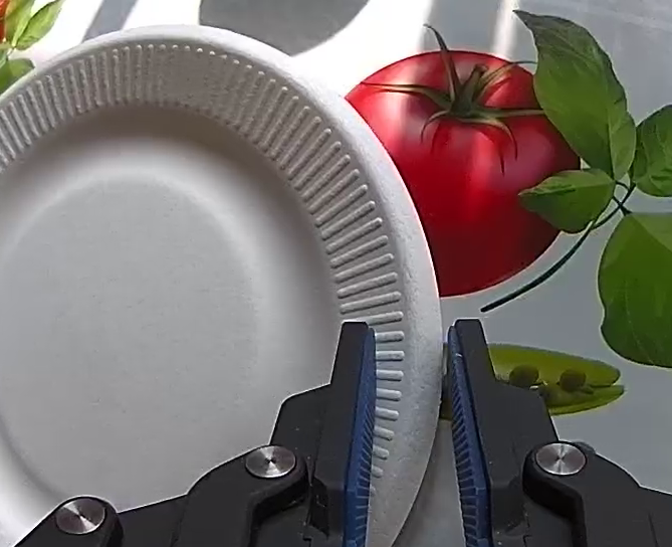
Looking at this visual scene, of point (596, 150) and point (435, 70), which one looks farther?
point (435, 70)

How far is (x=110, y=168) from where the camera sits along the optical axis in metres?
0.168

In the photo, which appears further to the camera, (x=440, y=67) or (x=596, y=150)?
(x=440, y=67)

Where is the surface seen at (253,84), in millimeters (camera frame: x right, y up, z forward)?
(-21, 47, 151)

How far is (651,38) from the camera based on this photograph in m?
0.140

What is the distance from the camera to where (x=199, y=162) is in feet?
0.524

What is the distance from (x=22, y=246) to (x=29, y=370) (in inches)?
1.49

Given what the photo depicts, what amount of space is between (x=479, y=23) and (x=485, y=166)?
0.045m

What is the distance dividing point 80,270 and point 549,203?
0.127m

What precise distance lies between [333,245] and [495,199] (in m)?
0.040

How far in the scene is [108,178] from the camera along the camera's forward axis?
0.168m

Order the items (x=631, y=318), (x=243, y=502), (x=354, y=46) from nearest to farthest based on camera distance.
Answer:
(x=243, y=502)
(x=631, y=318)
(x=354, y=46)

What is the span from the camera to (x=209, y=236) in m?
0.155

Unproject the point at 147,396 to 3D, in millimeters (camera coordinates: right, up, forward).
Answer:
(-48, -32, 151)

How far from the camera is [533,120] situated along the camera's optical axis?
0.477 feet

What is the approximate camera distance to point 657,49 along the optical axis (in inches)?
5.48

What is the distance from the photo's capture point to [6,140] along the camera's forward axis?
0.567ft

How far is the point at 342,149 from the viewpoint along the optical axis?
14.1 centimetres

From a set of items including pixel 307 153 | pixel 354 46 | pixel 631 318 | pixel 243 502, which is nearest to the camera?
pixel 243 502

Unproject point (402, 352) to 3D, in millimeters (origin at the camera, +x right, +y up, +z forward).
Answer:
(13, -16, 124)

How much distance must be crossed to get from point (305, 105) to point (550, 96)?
62 millimetres

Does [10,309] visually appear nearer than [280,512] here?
No
